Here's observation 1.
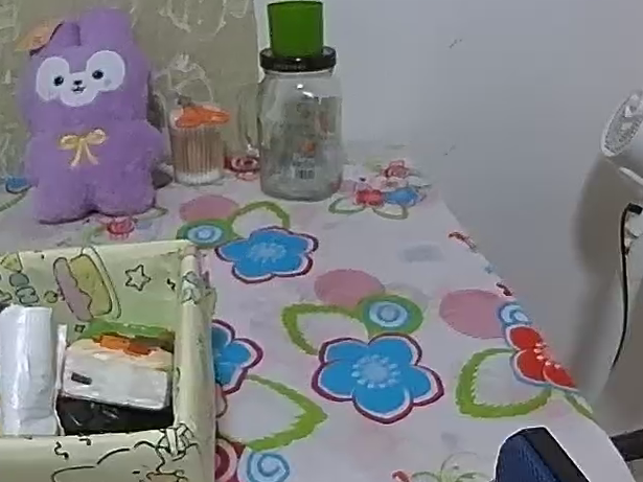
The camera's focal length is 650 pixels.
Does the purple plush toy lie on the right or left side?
left
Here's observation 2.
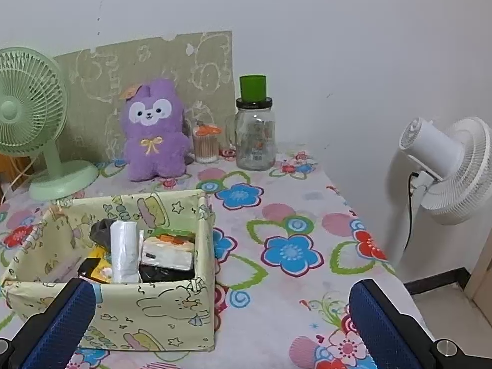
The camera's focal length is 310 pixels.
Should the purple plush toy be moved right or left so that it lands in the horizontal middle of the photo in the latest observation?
right
